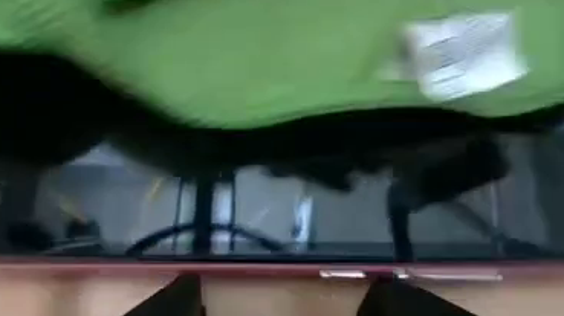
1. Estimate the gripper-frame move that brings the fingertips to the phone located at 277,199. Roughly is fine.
left 0.00 m, up 0.02 m, forward 0.01 m
